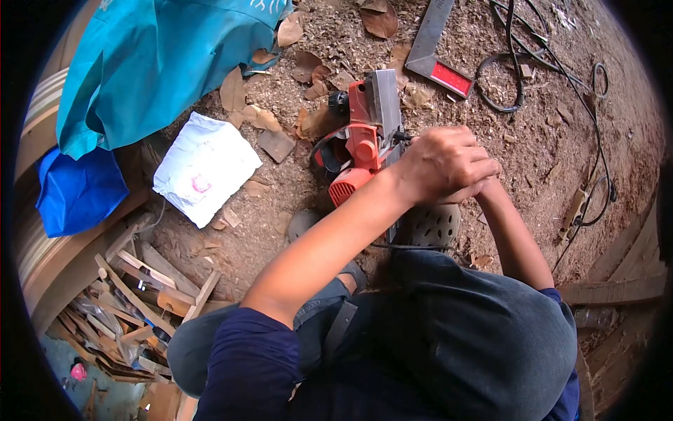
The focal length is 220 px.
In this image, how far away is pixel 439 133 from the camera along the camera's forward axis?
223mm

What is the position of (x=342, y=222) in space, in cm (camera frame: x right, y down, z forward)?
(-0.3, 1.4, 25.8)

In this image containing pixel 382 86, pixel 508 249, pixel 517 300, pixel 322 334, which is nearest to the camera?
pixel 517 300

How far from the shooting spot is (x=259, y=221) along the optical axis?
0.515m

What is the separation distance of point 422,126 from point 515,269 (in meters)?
0.295

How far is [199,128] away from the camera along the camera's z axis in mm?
365

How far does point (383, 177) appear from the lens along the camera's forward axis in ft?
0.859

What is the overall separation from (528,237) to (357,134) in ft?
1.028

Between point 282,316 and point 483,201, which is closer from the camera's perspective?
point 282,316

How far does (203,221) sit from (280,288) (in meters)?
0.363

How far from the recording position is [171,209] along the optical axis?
0.571m

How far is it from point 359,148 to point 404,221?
0.226 m

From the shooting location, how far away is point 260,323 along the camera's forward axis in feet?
0.678

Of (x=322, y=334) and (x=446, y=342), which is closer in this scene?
(x=446, y=342)

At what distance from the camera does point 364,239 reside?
10.46 inches

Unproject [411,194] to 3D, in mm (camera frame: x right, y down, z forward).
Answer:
(80, -19, 250)

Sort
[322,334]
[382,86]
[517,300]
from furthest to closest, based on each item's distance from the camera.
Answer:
[322,334] → [382,86] → [517,300]

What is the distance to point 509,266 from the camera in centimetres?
28.1

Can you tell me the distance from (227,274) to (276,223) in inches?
13.55

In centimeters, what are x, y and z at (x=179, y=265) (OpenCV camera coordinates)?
(-73.0, 24.4, 73.0)

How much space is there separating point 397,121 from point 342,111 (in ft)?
0.284

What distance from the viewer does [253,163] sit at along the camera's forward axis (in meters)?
0.419
